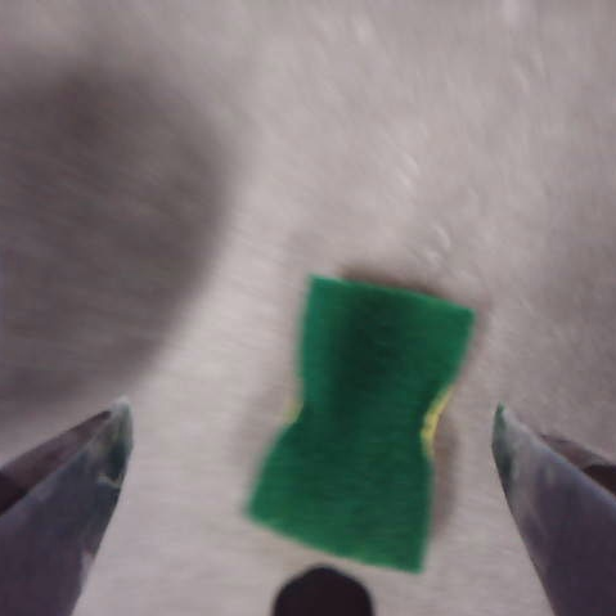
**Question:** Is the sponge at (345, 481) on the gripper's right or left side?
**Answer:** Right

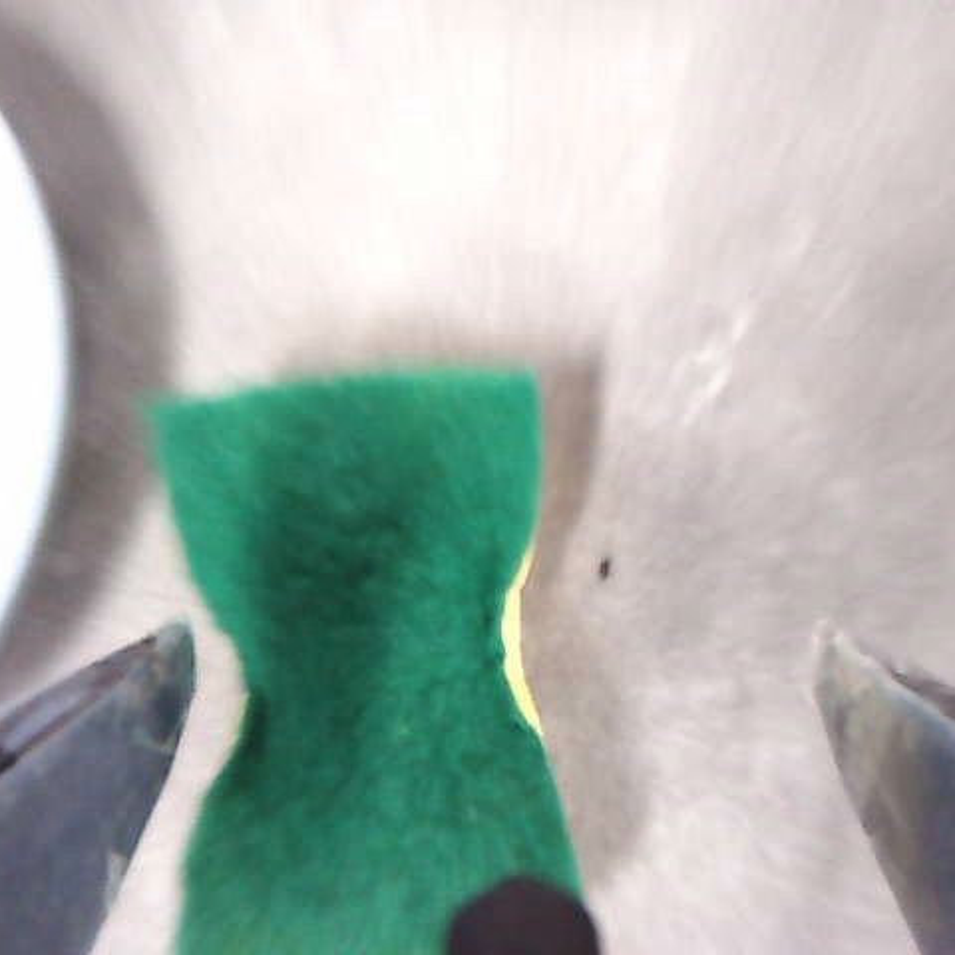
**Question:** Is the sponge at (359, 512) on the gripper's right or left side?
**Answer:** Left

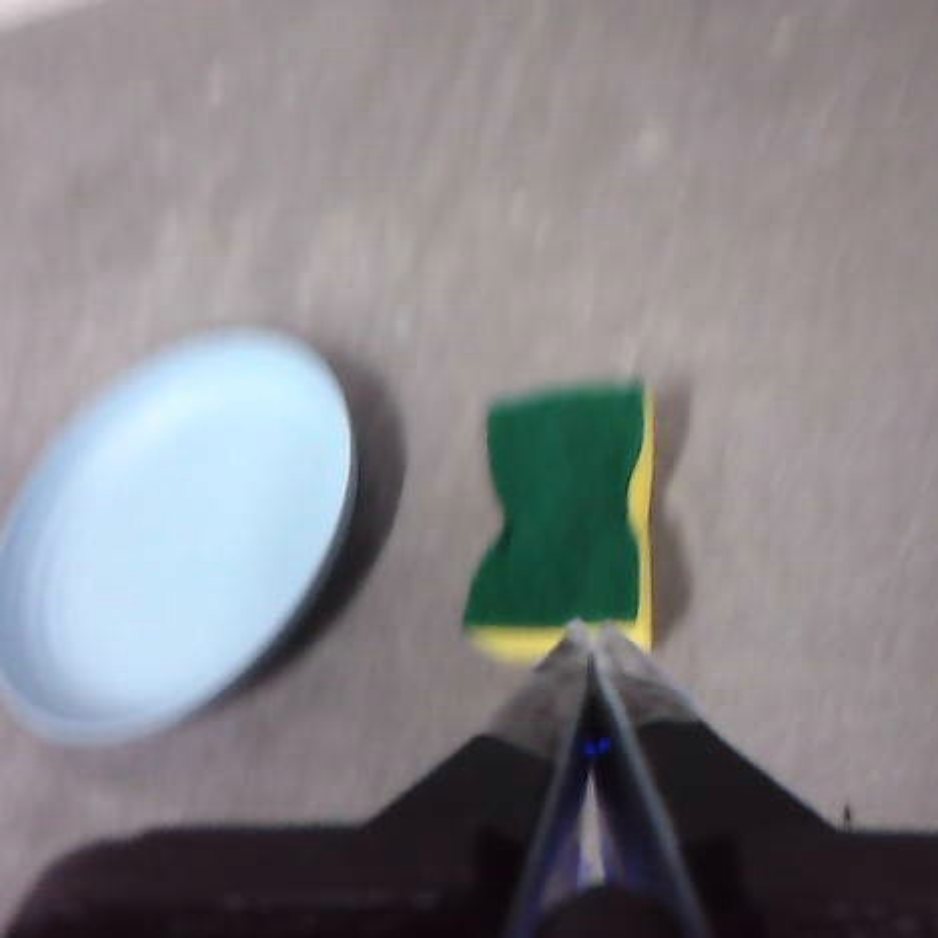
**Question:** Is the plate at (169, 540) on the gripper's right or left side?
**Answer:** Left

